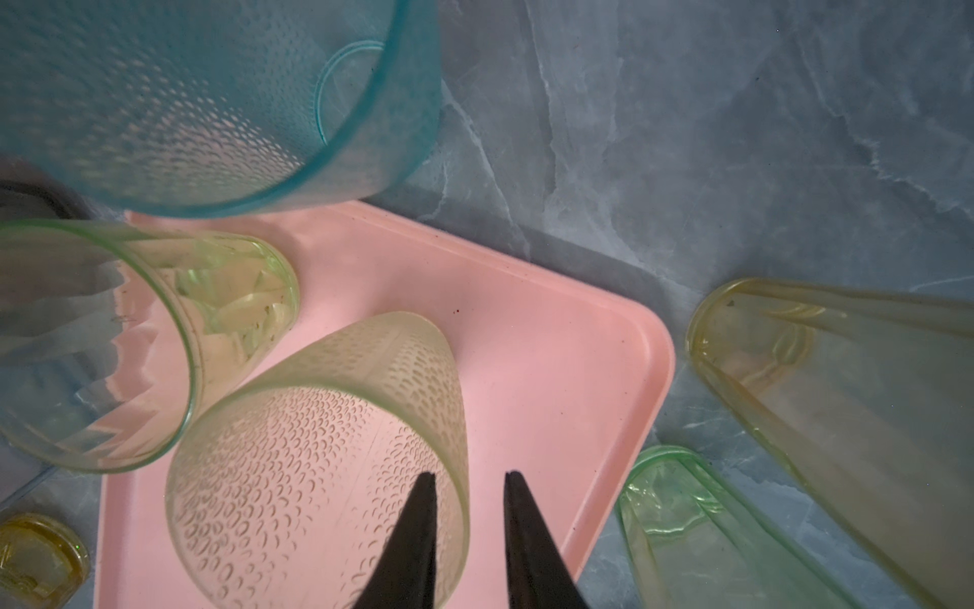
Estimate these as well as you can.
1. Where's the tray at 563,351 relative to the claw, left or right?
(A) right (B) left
(A) right
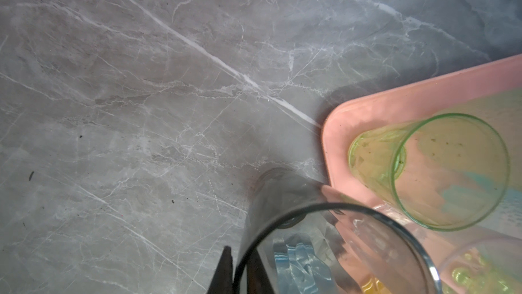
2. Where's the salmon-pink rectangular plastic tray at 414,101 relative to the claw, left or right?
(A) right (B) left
(A) right
